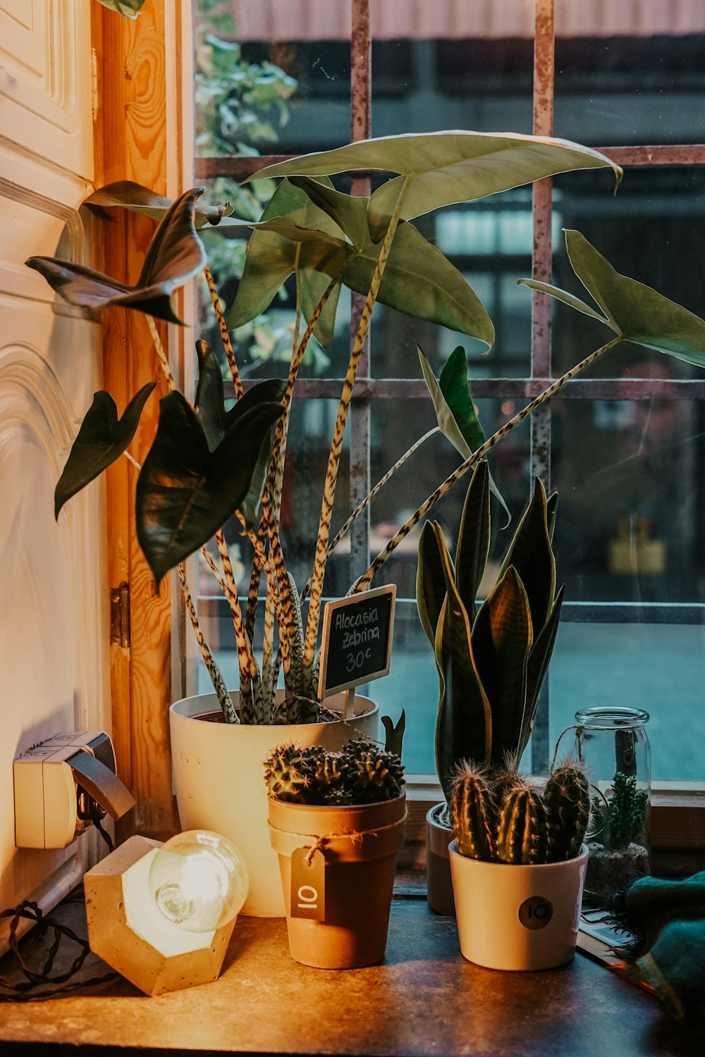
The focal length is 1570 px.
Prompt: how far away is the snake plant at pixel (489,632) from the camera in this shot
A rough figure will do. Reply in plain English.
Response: The snake plant at pixel (489,632) sits about 1.4 m away.

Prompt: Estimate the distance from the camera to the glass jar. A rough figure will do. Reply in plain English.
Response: Its depth is about 1.4 m.

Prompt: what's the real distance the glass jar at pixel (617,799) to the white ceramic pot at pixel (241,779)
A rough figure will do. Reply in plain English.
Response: Around 0.3 m.

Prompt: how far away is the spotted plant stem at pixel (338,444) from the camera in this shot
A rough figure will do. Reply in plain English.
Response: Somewhere near 1.4 m.

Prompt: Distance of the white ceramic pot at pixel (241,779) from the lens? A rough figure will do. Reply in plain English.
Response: 1.4 m or so.

